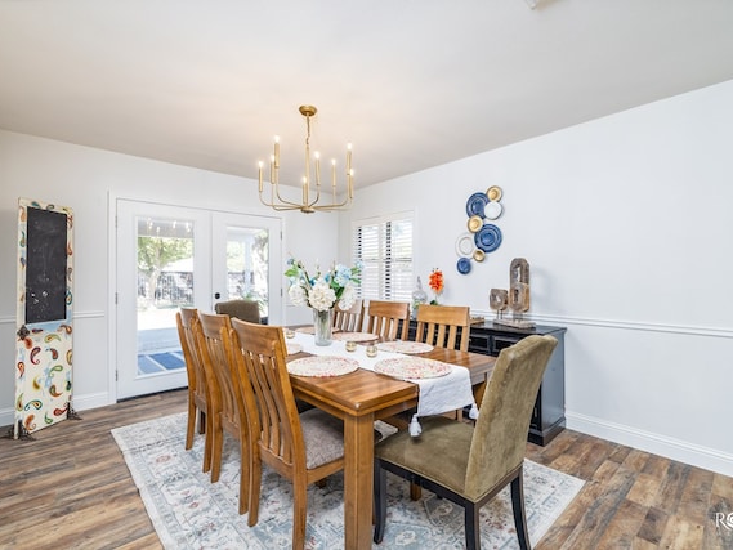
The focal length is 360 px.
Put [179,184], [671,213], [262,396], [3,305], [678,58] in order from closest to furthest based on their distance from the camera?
1. [262,396]
2. [678,58]
3. [671,213]
4. [3,305]
5. [179,184]

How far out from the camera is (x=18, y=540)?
5.51 ft

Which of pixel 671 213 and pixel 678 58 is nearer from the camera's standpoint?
pixel 678 58

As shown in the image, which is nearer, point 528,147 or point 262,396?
point 262,396

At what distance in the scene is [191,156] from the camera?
143 inches

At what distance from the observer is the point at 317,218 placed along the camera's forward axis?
5105 millimetres

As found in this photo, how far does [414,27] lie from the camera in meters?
1.79

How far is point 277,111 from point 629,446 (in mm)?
3554

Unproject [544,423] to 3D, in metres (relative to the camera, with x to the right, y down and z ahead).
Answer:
(1.33, 1.11, 2.73)

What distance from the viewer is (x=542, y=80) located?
2281mm

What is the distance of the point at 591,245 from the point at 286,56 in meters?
2.60

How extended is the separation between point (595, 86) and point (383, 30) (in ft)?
4.96

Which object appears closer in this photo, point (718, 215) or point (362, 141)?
point (718, 215)

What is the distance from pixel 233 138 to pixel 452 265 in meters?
2.45

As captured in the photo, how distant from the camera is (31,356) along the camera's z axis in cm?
287

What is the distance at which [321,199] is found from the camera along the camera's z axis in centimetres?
528

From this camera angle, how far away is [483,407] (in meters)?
1.31

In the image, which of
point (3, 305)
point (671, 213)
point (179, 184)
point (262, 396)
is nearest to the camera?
point (262, 396)

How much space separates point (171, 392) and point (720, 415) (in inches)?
182

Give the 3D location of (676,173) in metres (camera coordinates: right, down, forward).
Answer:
(2.13, -0.70, 2.52)

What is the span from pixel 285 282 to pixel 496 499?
11.2ft

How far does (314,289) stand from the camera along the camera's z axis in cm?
221

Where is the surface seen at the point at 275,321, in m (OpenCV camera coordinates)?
(-1.18, 0.60, 4.66)
